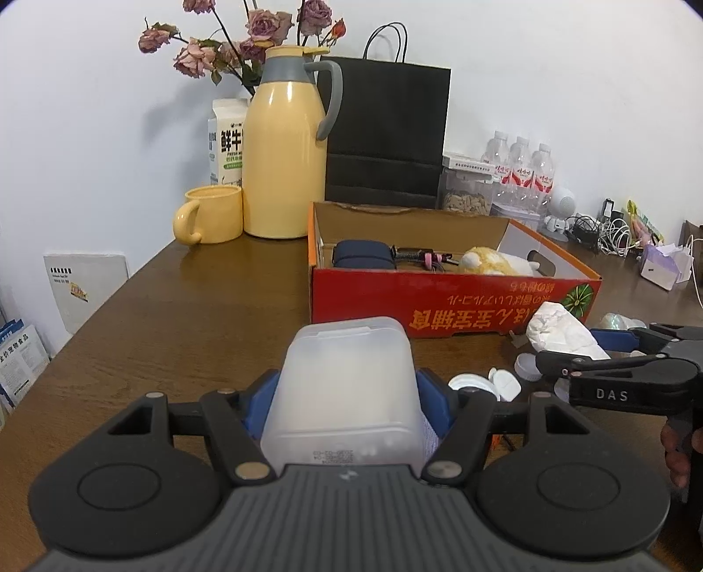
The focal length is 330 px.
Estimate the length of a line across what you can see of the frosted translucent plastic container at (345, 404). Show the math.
Real size ≈ 5.1 cm
Edge pixels: (274, 394), (418, 397)
Size in pixels = √((418 - 274)² + (397 - 394)²) = 144 px
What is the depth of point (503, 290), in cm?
28.0
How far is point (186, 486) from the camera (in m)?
0.050
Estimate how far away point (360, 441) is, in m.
0.091
